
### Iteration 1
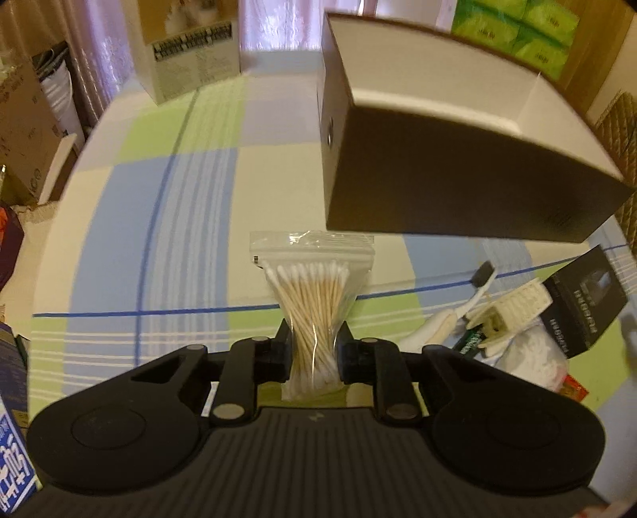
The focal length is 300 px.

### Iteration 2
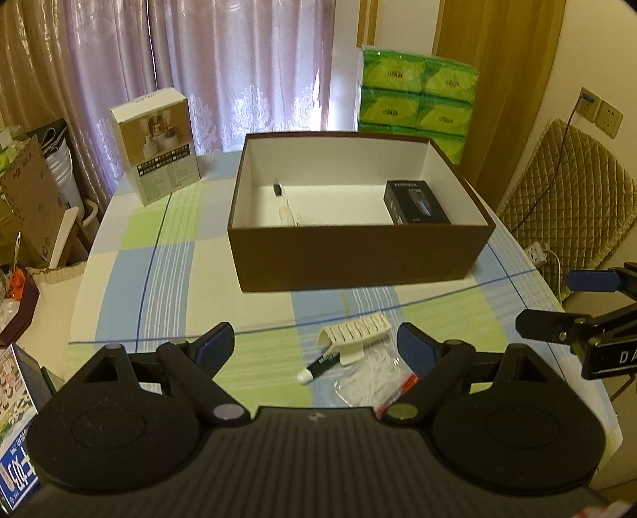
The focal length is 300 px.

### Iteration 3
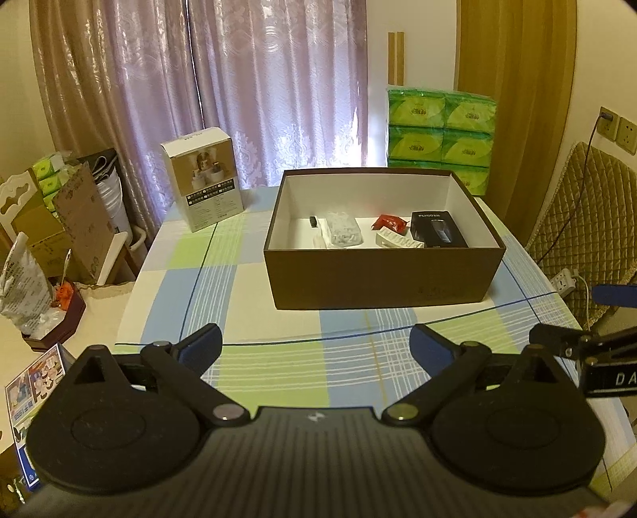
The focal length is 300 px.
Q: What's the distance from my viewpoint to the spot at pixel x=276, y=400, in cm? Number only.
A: 34.1
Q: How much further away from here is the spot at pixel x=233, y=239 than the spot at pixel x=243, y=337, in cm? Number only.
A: 17.2
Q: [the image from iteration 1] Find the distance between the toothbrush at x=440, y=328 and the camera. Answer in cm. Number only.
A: 19.5
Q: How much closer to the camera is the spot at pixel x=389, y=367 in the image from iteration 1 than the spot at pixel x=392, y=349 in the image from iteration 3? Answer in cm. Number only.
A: 30.7
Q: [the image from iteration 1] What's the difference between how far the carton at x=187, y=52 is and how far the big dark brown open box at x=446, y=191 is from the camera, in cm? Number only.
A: 8.6
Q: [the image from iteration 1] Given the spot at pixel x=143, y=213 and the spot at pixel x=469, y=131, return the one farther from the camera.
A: spot at pixel x=143, y=213
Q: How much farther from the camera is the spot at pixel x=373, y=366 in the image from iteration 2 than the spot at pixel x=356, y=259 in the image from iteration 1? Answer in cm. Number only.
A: 15.1
